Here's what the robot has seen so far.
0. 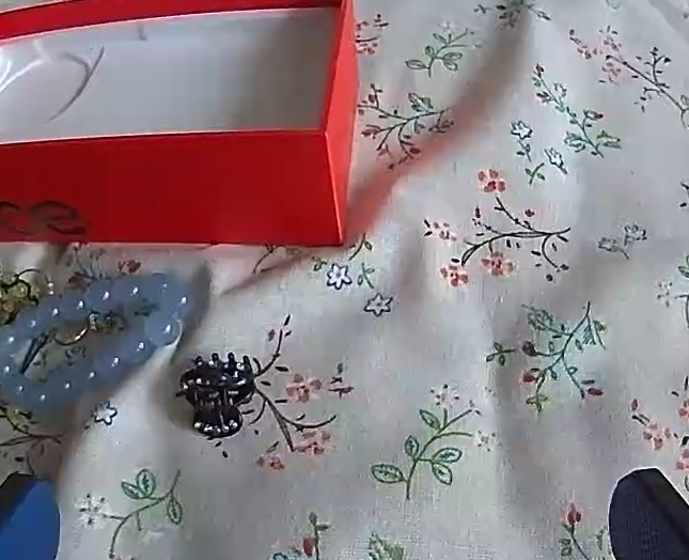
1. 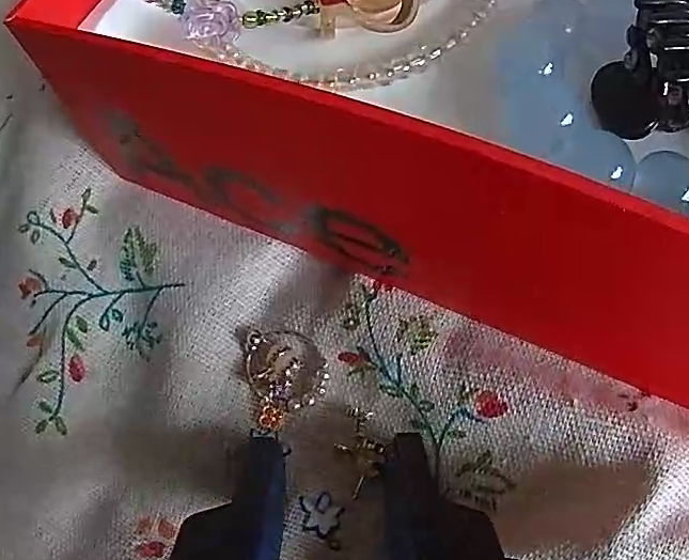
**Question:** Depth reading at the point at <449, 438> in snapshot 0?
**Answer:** 0.202 metres.

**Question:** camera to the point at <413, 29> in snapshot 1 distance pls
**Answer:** 0.115 metres.

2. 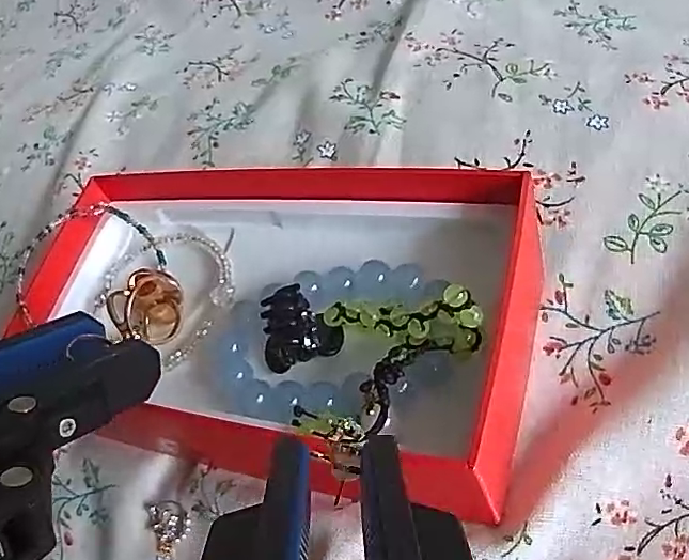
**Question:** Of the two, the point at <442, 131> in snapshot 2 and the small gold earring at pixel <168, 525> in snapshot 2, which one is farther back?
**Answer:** The point at <442, 131> in snapshot 2.

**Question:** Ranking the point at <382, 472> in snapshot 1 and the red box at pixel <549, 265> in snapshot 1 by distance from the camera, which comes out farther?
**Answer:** The point at <382, 472> in snapshot 1.

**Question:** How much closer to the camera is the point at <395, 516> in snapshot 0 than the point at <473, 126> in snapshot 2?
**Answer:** 0.095 metres.

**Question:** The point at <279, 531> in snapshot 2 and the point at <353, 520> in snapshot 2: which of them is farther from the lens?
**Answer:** The point at <353, 520> in snapshot 2.

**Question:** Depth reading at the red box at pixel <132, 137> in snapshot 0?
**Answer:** 0.198 metres.

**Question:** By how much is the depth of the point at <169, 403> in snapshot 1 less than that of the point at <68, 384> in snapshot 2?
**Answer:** 0.022 metres.

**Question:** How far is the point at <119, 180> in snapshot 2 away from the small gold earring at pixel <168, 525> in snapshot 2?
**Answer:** 0.136 metres.

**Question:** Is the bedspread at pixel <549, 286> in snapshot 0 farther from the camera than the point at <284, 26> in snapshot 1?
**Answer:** Yep.

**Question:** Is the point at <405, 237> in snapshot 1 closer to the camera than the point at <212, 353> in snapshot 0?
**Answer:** Yep.

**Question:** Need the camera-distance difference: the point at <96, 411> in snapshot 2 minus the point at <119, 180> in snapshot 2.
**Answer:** -0.098 metres.

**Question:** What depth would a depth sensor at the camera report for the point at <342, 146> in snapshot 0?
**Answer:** 0.231 metres.

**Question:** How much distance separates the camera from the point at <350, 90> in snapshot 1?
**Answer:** 0.110 metres.

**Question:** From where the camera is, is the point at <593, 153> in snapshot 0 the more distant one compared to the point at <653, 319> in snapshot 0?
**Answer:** Yep.

